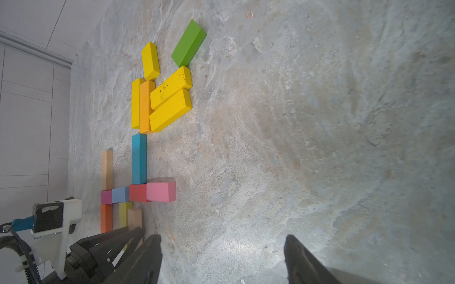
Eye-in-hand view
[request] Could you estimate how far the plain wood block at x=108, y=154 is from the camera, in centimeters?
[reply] 39.0 centimeters
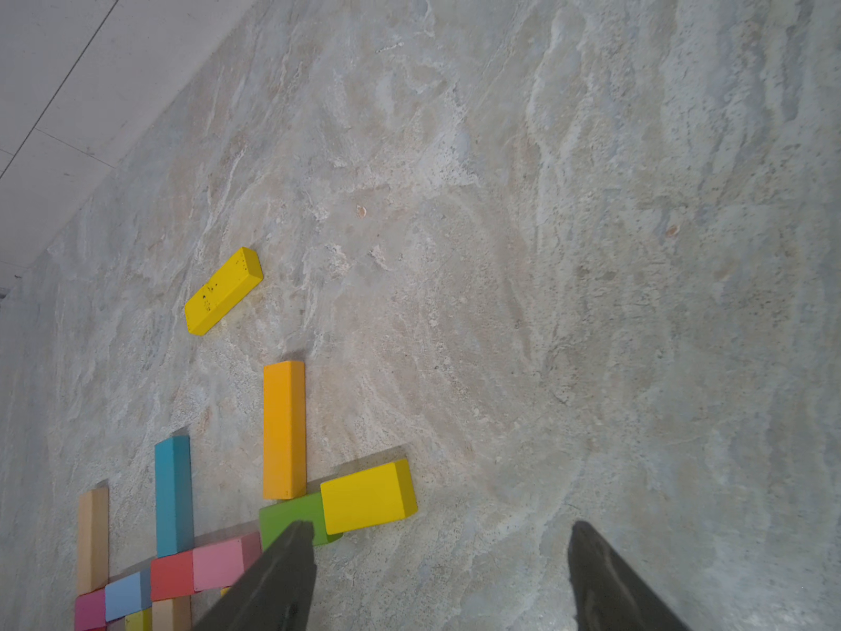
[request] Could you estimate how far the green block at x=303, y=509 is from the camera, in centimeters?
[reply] 23.6 centimeters
